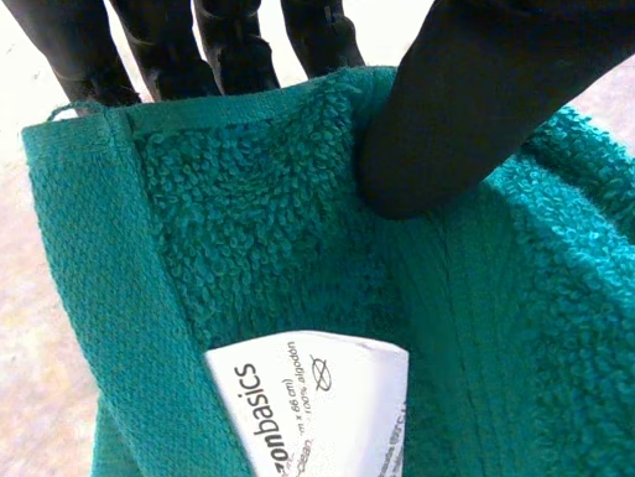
From where the picture was taken, point <369, 6> is about 0.856 m away.
Relative to the camera, point <61, 475> sits at a depth of 0.608 m.
Along the camera's viewing axis, point <81, 460> is 0.617 m out.
